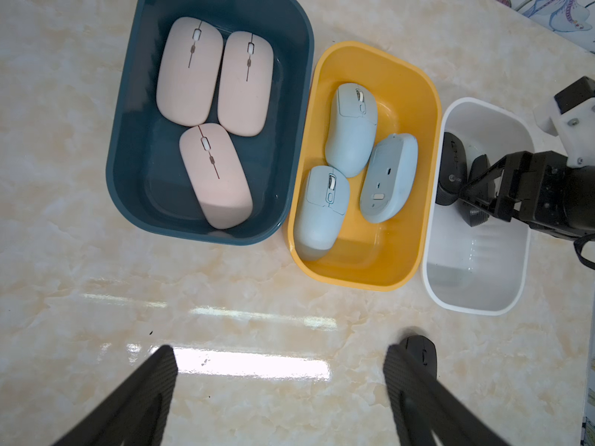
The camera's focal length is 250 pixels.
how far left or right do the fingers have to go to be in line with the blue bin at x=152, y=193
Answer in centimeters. 14.2 centimeters left
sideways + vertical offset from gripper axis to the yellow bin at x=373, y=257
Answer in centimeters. 12.3 centimeters right; 10.7 centimeters down
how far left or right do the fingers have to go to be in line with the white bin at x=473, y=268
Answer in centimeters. 28.9 centimeters right
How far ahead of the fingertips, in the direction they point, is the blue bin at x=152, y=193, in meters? 0.194 meters
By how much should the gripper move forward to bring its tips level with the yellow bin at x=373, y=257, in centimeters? 21.8 centimeters
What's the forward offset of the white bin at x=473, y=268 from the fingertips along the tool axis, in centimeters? 24.6 centimeters
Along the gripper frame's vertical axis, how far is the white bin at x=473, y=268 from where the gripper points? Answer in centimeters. 14.6 centimeters down
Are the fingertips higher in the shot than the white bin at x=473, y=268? no
